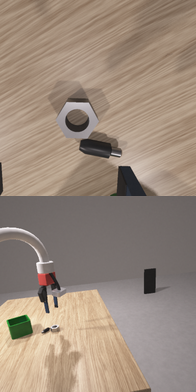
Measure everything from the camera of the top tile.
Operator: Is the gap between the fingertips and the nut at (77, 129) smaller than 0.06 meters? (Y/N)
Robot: N
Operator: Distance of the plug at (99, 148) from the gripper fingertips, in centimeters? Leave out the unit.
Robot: 10.1
